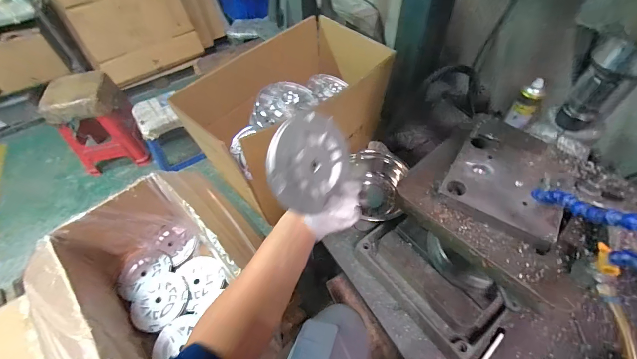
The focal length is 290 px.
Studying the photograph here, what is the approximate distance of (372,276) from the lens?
673 millimetres

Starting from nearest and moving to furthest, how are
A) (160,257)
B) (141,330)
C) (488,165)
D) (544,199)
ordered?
(544,199), (488,165), (141,330), (160,257)

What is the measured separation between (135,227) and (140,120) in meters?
0.947

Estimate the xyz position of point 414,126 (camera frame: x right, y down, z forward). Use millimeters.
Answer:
(327, -181, 1002)

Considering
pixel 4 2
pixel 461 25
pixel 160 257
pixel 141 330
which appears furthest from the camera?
pixel 4 2

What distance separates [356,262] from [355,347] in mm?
184

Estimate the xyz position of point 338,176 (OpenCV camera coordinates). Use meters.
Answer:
(0.029, -0.005, 0.430)

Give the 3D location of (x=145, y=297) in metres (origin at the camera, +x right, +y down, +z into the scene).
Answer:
(-0.435, 0.296, 0.739)

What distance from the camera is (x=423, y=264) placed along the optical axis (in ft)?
2.074

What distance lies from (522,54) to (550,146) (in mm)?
755

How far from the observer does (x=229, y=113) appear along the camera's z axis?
80.4cm

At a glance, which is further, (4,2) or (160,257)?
(4,2)

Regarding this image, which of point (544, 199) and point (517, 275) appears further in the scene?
point (517, 275)

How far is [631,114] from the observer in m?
0.863

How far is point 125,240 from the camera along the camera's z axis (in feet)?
2.576

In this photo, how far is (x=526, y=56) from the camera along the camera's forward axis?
1044 millimetres

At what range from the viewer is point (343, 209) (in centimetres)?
43.4

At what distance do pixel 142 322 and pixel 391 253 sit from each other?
61.2 cm

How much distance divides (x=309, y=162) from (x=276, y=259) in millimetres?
139

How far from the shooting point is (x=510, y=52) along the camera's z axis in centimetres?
108.4

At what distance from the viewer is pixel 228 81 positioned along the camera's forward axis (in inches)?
29.09

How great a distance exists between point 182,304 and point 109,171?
1.408m

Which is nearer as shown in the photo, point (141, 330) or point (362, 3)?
point (141, 330)
